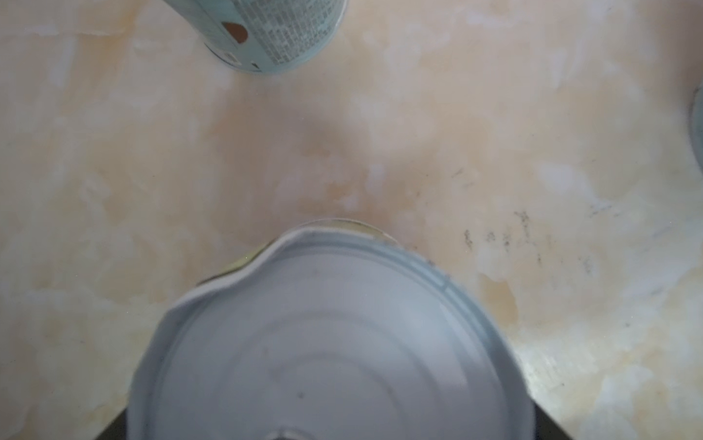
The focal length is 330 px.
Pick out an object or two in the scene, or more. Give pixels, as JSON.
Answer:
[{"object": "short can", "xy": [326, 365]}]

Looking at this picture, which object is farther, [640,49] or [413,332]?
[640,49]

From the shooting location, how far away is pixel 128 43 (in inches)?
5.55

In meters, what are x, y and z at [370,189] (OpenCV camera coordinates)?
(0.007, -0.013, 0.137)

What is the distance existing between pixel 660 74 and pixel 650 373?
104 millimetres

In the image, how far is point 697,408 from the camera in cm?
13.3

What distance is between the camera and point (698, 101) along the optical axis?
0.13 metres

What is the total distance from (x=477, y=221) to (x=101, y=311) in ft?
0.55

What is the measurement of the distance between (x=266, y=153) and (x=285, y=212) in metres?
0.03

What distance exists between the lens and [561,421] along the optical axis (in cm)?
13.6

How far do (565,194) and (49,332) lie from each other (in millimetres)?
229

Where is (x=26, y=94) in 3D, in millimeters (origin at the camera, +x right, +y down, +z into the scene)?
(-161, -58, 145)

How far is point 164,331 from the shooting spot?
6.4 cm

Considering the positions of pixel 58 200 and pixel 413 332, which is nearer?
pixel 413 332

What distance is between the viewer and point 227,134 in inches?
5.50

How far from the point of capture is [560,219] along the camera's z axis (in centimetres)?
13.3

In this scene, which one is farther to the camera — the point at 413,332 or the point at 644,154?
the point at 644,154

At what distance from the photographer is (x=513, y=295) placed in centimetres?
13.5
